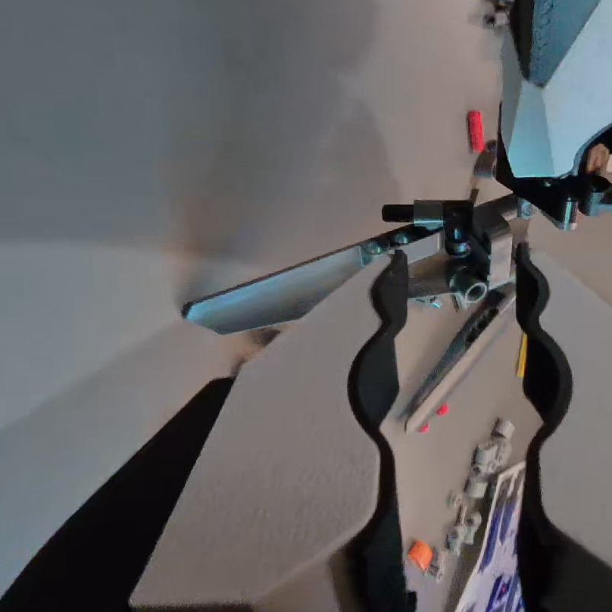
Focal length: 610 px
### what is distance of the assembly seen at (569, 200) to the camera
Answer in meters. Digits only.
0.150

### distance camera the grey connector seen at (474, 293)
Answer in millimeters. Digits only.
174

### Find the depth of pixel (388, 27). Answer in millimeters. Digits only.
183

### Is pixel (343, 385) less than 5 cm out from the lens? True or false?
False.

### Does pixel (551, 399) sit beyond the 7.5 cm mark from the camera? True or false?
True.

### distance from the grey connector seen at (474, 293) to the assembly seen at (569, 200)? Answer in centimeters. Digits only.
4.0

